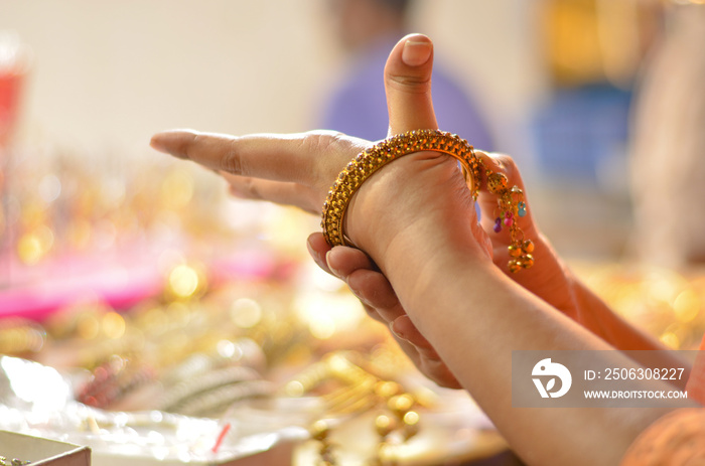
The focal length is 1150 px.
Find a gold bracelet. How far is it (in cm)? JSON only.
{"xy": [428, 144], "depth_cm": 50.0}
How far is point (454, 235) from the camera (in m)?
0.485
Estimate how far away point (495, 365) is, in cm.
45.8
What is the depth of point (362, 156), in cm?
50.1
